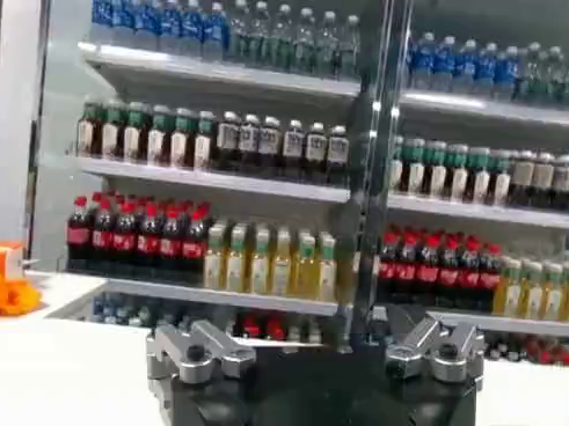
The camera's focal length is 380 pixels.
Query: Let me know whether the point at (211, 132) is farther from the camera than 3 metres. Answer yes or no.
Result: no
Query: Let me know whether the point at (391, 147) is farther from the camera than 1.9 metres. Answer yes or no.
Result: no
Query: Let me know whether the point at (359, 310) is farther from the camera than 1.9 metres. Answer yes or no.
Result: no
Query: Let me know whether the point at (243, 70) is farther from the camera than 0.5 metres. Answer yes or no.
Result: yes
